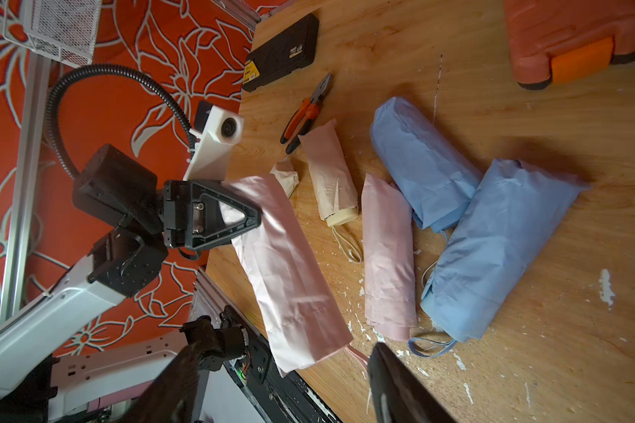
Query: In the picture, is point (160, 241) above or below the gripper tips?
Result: Above.
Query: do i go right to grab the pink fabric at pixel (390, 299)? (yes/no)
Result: Yes.
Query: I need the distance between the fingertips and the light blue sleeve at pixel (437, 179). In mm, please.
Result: 274 millimeters.
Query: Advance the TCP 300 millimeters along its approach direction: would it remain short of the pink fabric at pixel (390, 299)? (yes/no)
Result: No.
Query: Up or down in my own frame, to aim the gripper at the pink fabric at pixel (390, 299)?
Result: Down.
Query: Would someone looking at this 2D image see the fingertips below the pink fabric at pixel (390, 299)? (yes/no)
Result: Yes.
